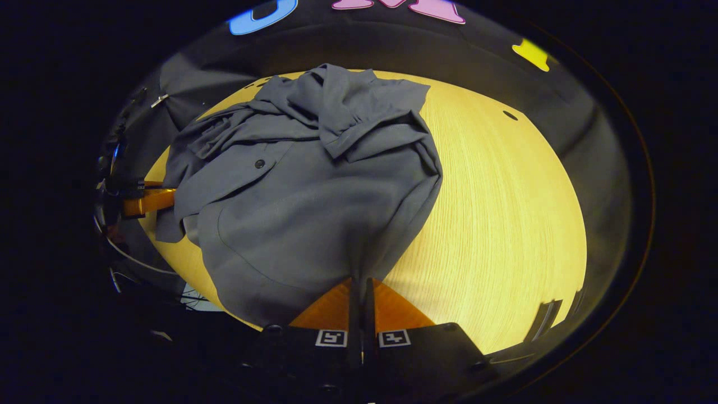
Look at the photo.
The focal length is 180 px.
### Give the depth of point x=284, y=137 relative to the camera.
21.6 cm, roughly.

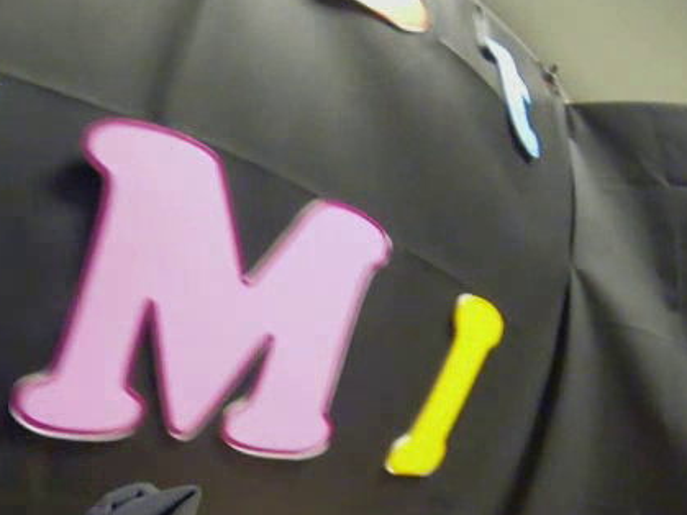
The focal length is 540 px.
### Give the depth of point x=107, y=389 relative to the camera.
39.7 cm, roughly.

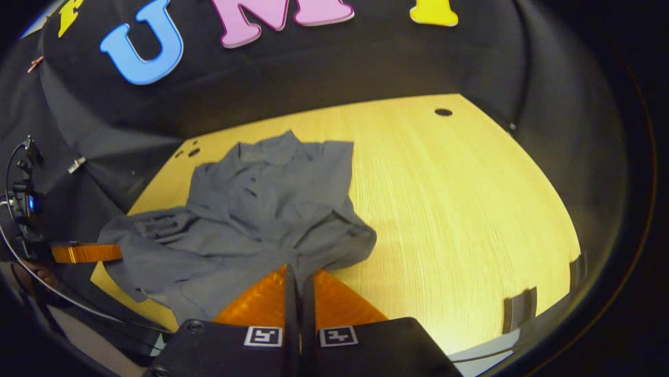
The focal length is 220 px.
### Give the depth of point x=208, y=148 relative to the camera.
63.4 cm, roughly.

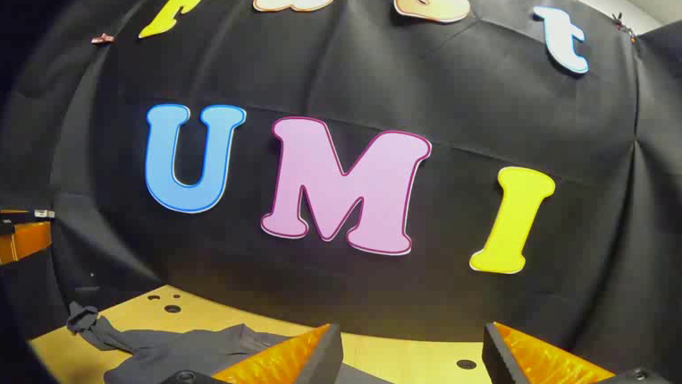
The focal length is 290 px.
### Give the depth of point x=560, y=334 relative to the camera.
60.6 cm, roughly.

